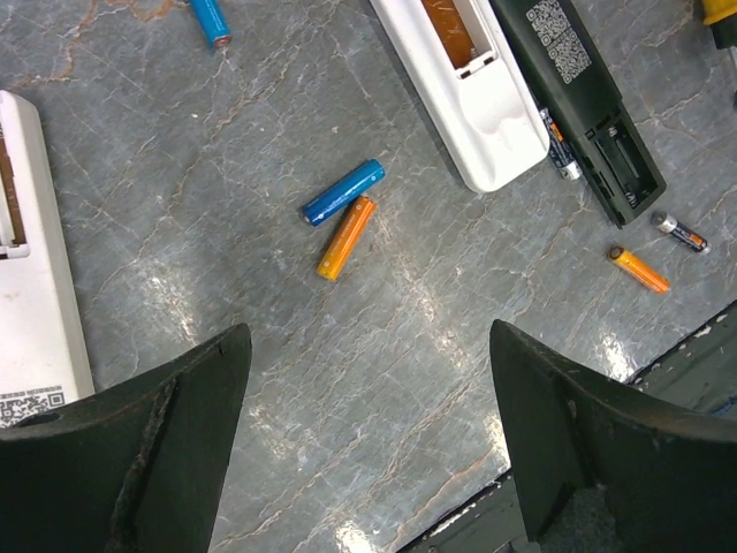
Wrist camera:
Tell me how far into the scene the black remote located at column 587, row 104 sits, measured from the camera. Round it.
23 cm

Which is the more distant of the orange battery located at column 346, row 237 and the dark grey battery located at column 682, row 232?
The dark grey battery

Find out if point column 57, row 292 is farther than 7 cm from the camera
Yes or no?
Yes

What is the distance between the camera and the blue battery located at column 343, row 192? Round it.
21 cm

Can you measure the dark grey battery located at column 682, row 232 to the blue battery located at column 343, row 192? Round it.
21 cm

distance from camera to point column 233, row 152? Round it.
20 cm

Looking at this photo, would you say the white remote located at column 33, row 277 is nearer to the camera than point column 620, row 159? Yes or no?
Yes

